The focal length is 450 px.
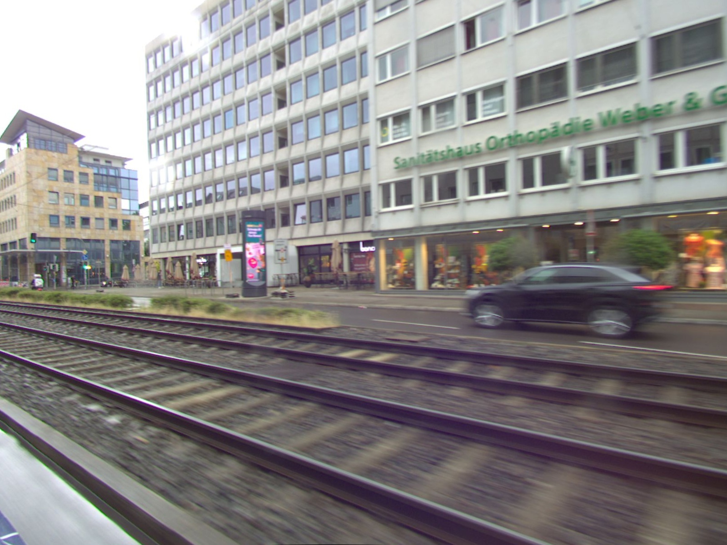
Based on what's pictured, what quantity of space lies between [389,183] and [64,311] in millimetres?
15954

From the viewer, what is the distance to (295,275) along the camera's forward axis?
119 ft

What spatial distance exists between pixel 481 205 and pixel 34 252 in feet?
207

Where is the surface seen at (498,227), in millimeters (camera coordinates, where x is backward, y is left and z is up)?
(-19514, -5638, 1847)

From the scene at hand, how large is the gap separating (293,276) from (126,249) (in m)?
47.6

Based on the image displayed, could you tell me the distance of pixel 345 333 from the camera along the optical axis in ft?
34.2

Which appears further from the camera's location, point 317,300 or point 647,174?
point 317,300

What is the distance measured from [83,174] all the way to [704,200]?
75.1 m

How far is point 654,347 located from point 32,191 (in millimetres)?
74661

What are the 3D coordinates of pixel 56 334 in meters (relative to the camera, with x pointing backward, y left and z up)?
(-11.71, 8.31, -1.62)

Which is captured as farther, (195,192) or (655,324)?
(195,192)

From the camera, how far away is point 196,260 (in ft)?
129

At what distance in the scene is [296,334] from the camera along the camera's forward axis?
34.8ft

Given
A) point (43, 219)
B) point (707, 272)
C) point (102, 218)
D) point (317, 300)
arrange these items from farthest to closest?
point (102, 218) → point (43, 219) → point (317, 300) → point (707, 272)

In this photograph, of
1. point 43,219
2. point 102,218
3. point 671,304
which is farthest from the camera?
point 102,218

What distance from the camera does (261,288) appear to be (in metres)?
24.8

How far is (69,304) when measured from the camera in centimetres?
2056

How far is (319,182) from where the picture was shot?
118ft

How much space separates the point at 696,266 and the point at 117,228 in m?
74.6

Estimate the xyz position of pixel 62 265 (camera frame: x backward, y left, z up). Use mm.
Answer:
(-63819, 44333, 1011)

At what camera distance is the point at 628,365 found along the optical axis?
697cm

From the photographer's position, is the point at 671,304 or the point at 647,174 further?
the point at 647,174

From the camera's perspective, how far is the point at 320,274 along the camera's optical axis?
36.6 meters
